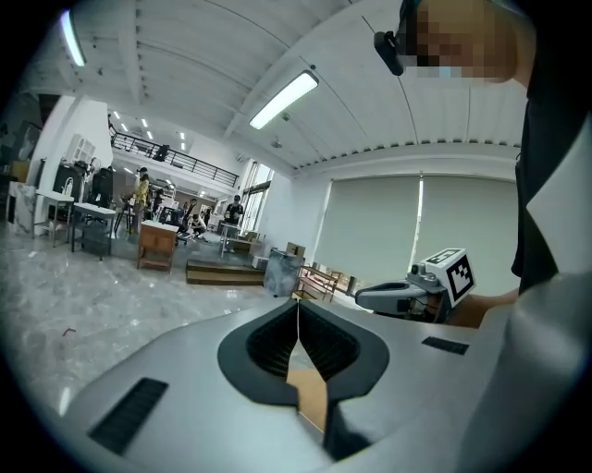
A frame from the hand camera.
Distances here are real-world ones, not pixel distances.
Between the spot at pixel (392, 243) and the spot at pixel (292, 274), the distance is 1.8 meters.
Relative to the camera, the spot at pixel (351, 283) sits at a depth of 2.4 meters.
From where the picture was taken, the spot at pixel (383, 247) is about 2.0 meters away.
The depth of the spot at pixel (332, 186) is 3.0 meters.
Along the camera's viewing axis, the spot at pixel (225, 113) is 1.8 meters out.
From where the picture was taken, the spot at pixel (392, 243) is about 1.9 meters away.
